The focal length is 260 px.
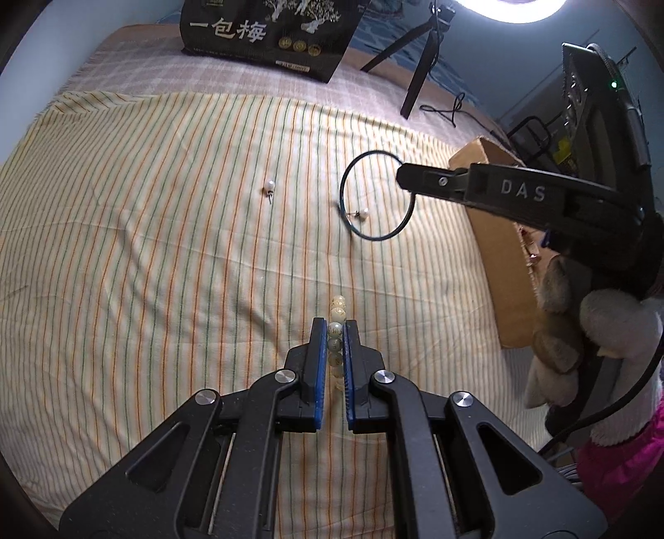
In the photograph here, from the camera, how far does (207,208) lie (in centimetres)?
17.1

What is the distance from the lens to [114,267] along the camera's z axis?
129 mm

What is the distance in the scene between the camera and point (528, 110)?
1447 mm

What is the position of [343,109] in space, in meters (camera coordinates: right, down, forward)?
(0.014, -0.189, 0.279)

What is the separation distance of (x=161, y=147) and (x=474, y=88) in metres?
2.157

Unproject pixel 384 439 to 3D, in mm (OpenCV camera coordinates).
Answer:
(40, 137, 158)

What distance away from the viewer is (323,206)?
21.1 centimetres

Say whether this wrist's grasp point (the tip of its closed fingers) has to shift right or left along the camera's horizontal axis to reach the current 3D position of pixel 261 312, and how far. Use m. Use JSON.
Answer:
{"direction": "left", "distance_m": 0.047}

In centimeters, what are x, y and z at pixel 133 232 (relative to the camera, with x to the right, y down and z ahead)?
(-14.1, -2.1, 14.2)

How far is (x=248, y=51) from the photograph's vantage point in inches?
9.42

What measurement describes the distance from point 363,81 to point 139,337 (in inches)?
17.10

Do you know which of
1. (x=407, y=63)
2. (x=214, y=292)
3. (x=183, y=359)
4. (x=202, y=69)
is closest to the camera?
(x=183, y=359)

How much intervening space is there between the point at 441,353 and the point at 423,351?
22mm

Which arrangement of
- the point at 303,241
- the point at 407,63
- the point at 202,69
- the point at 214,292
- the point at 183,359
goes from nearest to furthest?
the point at 183,359 → the point at 214,292 → the point at 303,241 → the point at 202,69 → the point at 407,63

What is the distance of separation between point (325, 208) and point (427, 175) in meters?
0.092

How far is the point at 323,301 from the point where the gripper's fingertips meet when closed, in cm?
5.1

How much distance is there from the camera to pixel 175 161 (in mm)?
173

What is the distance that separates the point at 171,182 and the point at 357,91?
28.9 cm

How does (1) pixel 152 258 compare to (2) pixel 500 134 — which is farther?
(2) pixel 500 134

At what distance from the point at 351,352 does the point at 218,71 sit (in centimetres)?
33.6

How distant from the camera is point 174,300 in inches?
5.57

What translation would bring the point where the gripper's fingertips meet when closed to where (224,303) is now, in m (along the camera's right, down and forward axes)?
(-0.070, -0.007, 0.025)

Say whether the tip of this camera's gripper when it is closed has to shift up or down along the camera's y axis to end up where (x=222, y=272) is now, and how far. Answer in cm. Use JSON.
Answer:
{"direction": "up", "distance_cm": 2.7}

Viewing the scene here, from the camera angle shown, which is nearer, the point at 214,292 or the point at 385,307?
the point at 214,292

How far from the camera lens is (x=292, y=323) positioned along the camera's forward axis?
6.57 inches

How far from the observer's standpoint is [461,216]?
28.1 centimetres

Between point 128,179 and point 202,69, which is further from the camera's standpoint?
point 202,69
